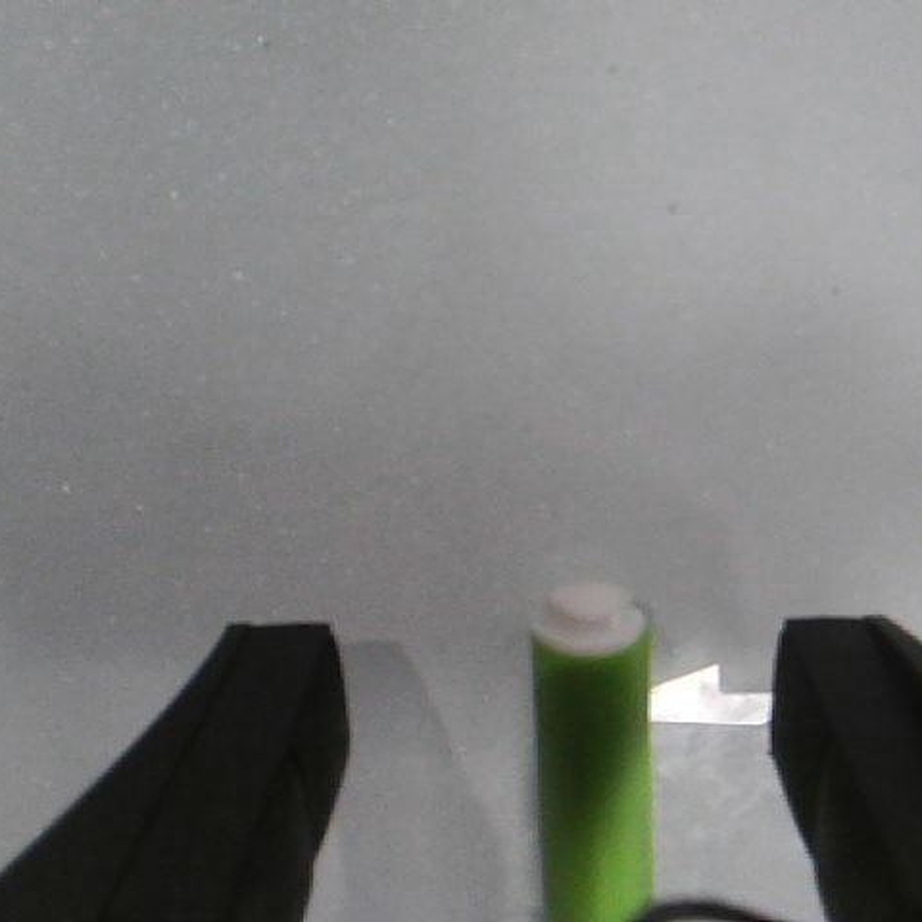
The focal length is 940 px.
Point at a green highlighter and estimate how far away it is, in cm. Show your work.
Position in the image: (592, 769)
Opposite edges: (536, 752), (652, 752)
Size in pixels = 652 - 536 = 116 px
Actual size ≈ 1.6 cm
Distance from the camera = focal length × actual size / size in pixels = 940 × 1.6 / 116 = 13.0 cm
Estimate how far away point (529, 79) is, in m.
0.117
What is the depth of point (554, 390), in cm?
12.4
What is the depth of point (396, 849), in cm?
13.5
